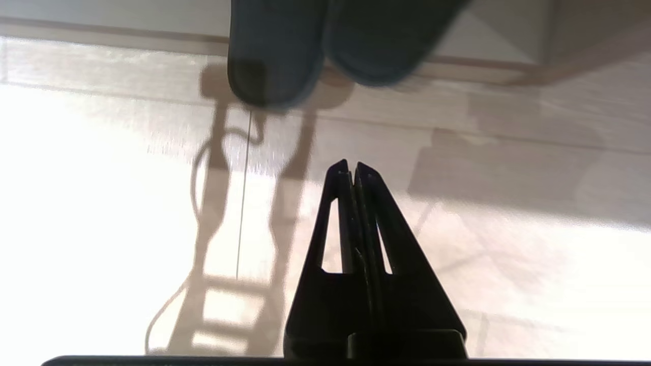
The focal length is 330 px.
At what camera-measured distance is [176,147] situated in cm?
37.2

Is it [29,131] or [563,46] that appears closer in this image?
[563,46]

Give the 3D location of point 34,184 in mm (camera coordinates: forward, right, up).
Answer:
(399, -361, -1)

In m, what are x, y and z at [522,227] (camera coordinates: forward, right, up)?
(0.338, 0.203, -0.045)

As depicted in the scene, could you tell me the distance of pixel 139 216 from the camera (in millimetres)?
388

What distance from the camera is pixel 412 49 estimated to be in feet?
0.801

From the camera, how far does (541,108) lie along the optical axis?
1.051ft

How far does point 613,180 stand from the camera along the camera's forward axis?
1.053 feet

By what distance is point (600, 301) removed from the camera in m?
0.336

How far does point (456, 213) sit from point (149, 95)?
14.33 inches

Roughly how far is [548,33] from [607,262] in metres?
0.242

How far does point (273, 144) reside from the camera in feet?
1.177

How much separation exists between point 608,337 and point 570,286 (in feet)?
0.219

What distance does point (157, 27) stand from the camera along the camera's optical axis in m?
0.285

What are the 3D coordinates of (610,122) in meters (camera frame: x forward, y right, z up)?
(0.314, 0.276, 0.061)

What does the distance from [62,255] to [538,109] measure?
0.572 meters

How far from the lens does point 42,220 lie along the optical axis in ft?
1.323

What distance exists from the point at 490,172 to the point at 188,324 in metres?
0.389

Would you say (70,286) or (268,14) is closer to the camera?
(268,14)

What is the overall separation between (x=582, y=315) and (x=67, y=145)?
0.611m

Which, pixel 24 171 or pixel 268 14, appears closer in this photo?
pixel 268 14
